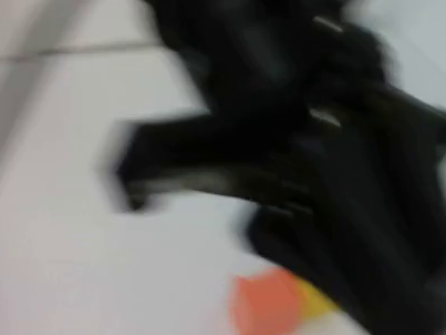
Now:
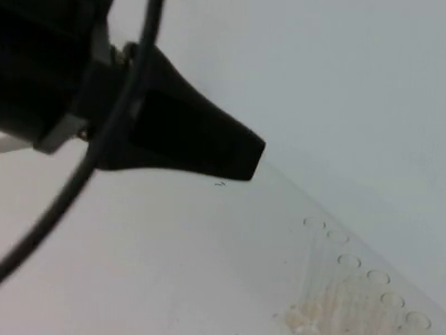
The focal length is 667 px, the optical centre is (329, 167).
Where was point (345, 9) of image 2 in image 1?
out of view
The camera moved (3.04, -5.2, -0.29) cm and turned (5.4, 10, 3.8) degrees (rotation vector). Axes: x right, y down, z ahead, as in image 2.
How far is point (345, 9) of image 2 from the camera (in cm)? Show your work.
In image 1: out of view, so can't triangulate
Depth ≈ 61.7 cm
